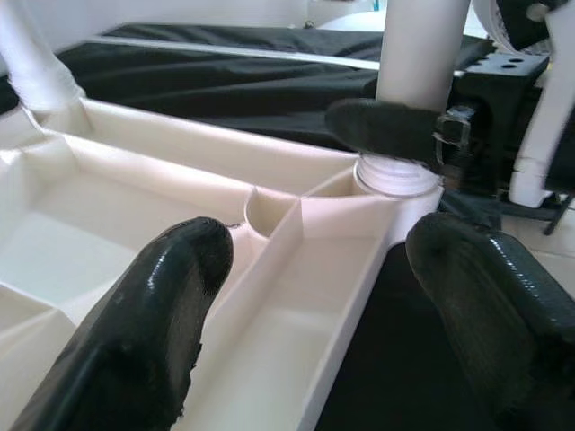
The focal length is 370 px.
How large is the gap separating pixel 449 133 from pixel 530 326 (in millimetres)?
101

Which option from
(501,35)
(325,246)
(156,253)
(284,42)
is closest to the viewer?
(156,253)

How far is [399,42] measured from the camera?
0.160 m

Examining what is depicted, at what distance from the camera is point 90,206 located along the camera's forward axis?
21.6cm

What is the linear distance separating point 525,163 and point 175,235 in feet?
0.423

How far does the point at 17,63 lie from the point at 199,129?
0.441ft

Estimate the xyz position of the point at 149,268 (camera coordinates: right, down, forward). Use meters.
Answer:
(-0.026, 0.010, 0.067)

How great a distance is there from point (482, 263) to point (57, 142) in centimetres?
26.8

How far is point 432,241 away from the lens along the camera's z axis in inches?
3.27

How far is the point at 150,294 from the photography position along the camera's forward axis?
6.2cm

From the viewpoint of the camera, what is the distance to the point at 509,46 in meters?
0.141

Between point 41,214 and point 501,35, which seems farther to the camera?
point 41,214

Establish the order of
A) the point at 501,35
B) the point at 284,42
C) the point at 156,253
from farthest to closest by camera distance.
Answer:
the point at 284,42 → the point at 501,35 → the point at 156,253

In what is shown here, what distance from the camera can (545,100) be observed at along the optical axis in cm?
12.5

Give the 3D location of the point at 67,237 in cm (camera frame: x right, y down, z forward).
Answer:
(-11.9, 1.2, 19.6)

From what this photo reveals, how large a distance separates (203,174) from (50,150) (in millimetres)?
116

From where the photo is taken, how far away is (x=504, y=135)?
0.451 feet

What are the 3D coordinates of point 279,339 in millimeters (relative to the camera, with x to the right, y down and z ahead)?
(-3, 54, 157)

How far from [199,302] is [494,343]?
0.194ft

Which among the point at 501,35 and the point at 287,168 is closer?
the point at 501,35

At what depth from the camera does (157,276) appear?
2.59 inches

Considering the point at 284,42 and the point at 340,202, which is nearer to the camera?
the point at 340,202

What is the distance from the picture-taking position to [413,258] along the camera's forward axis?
9.6 cm
